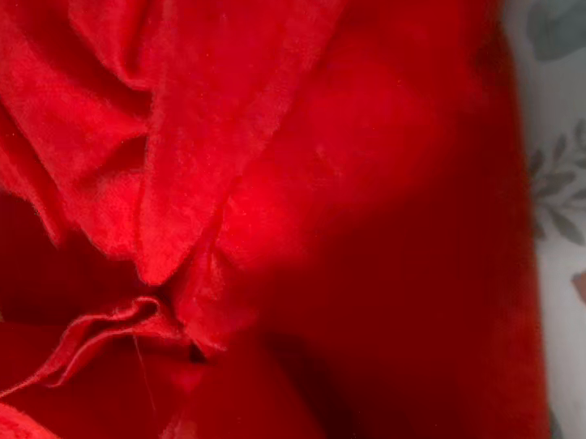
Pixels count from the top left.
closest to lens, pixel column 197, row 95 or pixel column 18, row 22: pixel column 197, row 95
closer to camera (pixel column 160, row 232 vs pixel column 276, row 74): pixel column 276, row 74
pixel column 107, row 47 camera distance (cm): 13.5
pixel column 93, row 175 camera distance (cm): 15.2
